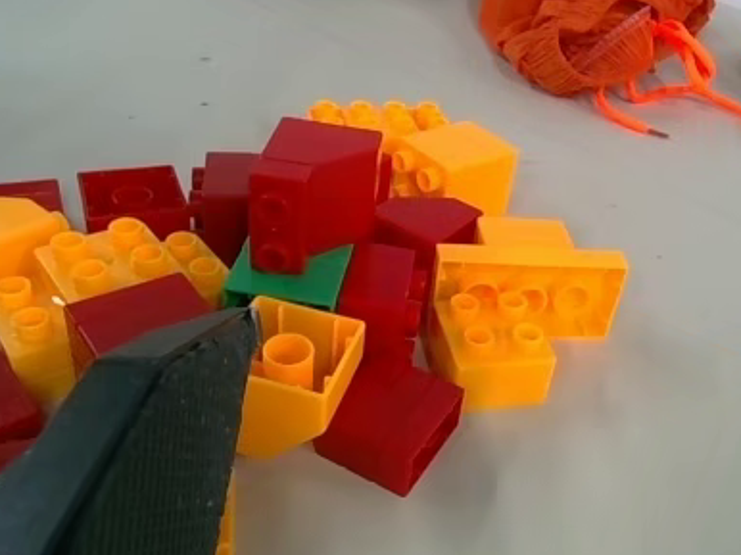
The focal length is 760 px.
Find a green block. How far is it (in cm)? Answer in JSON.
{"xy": [311, 289], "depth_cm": 20.1}
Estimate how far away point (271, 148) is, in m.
0.20
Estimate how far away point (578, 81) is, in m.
0.42
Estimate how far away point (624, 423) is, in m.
0.22
